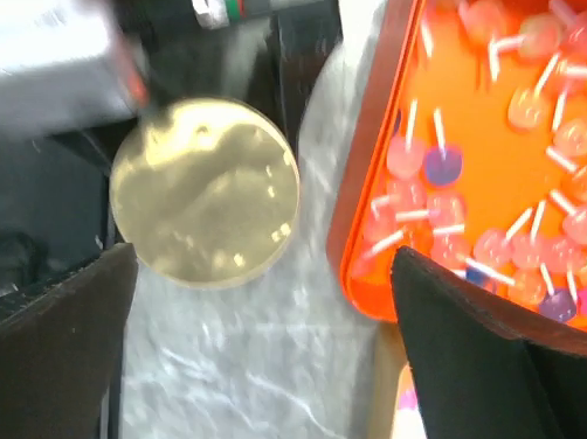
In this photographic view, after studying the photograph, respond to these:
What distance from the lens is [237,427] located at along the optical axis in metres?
0.297

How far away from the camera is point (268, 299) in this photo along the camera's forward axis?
0.921 feet

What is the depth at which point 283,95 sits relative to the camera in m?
0.196

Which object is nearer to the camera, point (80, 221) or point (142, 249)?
point (142, 249)

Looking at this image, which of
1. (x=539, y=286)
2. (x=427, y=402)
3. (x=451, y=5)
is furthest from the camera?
(x=539, y=286)

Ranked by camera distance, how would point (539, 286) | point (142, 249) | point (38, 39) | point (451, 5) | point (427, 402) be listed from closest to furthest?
point (38, 39)
point (427, 402)
point (142, 249)
point (451, 5)
point (539, 286)

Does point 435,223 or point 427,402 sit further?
point 435,223

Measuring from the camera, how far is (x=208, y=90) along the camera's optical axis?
0.830 ft

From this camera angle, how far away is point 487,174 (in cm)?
26.9

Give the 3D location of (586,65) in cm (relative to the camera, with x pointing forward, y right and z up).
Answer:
(25.8, 16.4, 8.6)

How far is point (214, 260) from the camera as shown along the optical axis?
20.8 cm

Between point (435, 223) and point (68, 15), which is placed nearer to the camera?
point (68, 15)

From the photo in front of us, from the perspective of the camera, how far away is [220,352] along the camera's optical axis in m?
0.286

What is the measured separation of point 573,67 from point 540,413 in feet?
0.835

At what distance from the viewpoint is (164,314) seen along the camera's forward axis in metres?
0.279

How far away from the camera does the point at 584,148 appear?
26.8 cm

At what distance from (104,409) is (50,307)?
0.759 ft

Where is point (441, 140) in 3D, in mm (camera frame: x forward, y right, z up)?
(261, 83, 45)

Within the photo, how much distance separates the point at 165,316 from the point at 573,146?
261mm

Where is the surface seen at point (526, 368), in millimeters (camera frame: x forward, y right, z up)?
(68, 34, -22)

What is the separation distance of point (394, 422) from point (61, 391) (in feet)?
0.625

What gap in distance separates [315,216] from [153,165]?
10.8 cm

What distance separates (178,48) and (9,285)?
16.9cm
